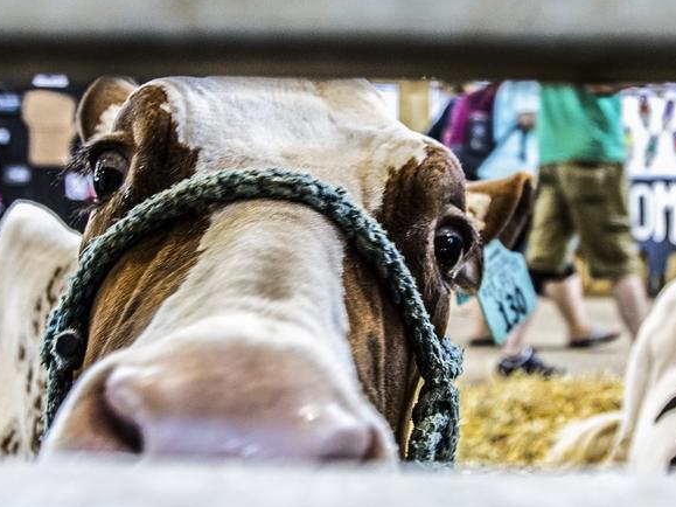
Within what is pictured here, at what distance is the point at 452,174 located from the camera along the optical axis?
7.00ft

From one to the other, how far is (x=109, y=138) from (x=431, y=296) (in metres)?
0.69

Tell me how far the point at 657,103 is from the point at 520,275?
8.34m

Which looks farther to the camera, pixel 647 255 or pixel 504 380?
pixel 647 255

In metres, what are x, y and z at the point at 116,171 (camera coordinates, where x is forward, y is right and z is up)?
(2.13, -0.43, 0.16)

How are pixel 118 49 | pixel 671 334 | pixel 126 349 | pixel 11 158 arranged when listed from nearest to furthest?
1. pixel 118 49
2. pixel 126 349
3. pixel 671 334
4. pixel 11 158

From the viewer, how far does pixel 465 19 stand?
1.59 ft

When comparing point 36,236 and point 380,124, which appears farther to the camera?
point 36,236

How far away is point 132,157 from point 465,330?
21.7 feet

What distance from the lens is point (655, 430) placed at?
3.73m

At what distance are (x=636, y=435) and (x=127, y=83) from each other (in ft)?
7.31

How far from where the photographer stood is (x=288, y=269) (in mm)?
1538

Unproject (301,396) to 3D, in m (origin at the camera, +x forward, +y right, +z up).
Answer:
(1.17, -0.04, -0.15)

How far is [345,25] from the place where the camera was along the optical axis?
0.48 metres

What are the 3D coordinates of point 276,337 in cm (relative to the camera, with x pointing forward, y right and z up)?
(128, -7, -10)

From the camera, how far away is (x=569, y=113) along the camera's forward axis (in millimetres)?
6364

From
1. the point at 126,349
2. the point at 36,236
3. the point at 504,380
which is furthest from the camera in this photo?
the point at 504,380

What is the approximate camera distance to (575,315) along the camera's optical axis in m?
7.88

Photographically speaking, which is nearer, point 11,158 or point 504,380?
point 504,380

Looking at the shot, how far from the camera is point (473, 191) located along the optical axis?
328cm

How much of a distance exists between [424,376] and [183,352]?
65 centimetres

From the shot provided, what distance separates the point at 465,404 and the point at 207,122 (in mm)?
2970

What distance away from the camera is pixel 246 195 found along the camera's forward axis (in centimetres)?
177
